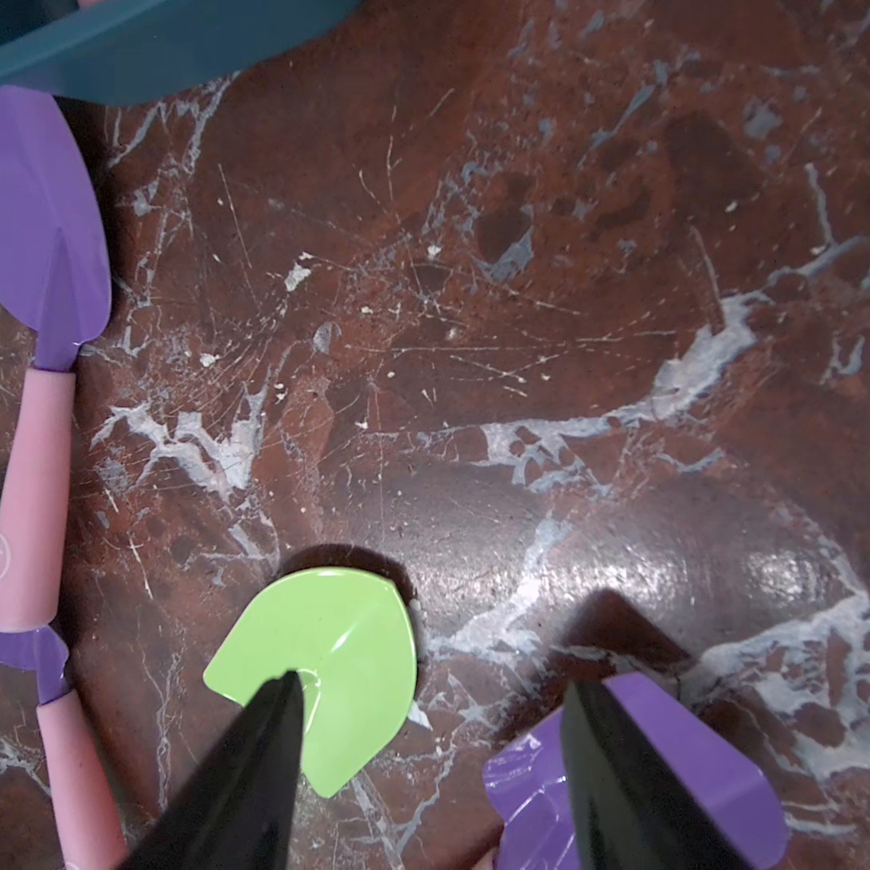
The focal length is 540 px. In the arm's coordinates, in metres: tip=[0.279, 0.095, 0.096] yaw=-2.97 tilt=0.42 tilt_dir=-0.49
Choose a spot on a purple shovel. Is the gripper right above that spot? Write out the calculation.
Purple shovel: at (40, 241)
Going straight down, the gripper lands at: (524, 501)
Offset right in the image ≈ -0.196 m
Offset up in the image ≈ 0.080 m
Image right, in the arm's axes = (cos(yaw), sin(yaw)) = (cos(-2.97), sin(-2.97)) = (-0.985, -0.171)
Image up, in the arm's axes = (-sin(yaw), cos(yaw)) = (0.171, -0.985)
Move = offset right × image right + offset up × image up = -0.196 × (-0.985, -0.171) + 0.080 × (0.171, -0.985) = (0.207, -0.045) m
New position = tip + move = (0.279, 0.095) + (0.207, -0.045) = (0.486, 0.050) m
Length of the move = √(0.207² + (-0.045)²) = 0.212 m
Lined up (within 0.02 m)? 0.212 ≥ 0.02, so no
